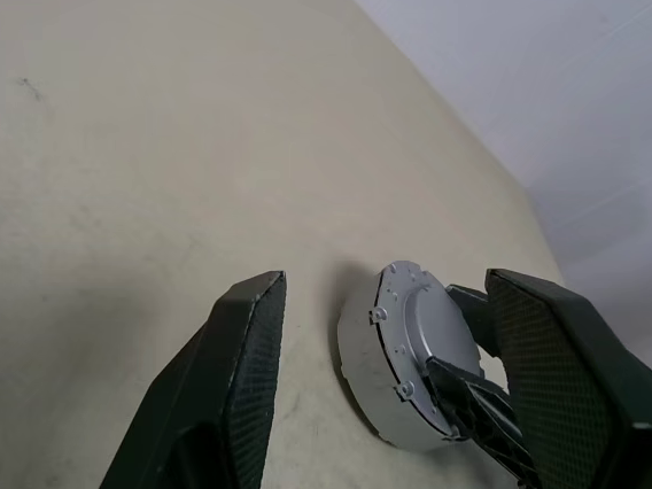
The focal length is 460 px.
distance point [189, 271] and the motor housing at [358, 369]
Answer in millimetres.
82 millimetres
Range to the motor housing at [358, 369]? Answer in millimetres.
195 millimetres
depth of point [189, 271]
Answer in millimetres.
167 millimetres
